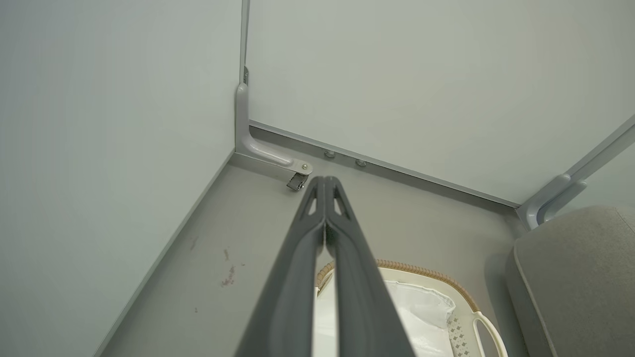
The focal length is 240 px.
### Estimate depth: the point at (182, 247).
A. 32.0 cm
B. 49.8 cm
B. 49.8 cm

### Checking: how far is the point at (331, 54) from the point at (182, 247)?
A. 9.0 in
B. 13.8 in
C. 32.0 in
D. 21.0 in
D. 21.0 in

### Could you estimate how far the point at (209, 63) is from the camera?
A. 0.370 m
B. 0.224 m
A. 0.370 m

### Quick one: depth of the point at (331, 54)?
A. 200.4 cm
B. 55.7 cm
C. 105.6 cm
B. 55.7 cm

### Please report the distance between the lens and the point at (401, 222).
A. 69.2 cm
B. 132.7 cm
A. 69.2 cm

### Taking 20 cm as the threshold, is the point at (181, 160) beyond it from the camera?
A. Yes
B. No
A. Yes

